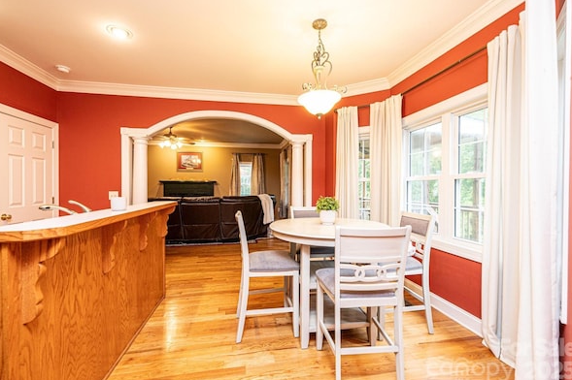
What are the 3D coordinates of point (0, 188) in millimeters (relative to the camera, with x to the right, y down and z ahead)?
(-2851, -14, 2649)

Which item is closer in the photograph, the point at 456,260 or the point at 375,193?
the point at 456,260

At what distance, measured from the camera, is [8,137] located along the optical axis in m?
2.73

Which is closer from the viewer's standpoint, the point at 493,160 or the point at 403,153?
the point at 493,160

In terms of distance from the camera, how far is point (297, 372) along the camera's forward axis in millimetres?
1651

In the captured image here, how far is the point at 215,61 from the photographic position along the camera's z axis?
291 centimetres

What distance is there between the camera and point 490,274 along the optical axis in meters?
1.84

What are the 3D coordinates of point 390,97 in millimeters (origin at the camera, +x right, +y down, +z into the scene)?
(1262, -1115, 3161)

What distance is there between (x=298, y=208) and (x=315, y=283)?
1.10 meters

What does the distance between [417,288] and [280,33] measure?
2.93 metres

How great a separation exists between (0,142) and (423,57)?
4361 mm

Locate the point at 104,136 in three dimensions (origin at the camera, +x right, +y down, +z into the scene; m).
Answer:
(-2.49, -0.74, 3.63)

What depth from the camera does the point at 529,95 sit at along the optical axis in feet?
3.93

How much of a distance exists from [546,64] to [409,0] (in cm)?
118

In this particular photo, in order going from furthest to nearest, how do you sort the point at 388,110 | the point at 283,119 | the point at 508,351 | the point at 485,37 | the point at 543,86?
the point at 283,119 > the point at 388,110 > the point at 485,37 > the point at 508,351 > the point at 543,86

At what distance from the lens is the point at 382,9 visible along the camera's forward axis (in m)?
2.03

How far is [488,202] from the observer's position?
6.27 ft

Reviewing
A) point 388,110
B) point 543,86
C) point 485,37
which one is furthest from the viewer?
point 388,110

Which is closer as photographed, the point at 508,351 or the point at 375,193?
the point at 508,351

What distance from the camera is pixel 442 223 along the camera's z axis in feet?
8.33

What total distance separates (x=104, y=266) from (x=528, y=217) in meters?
2.27

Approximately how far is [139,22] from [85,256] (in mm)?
1953

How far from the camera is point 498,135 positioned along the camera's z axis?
1.83 metres
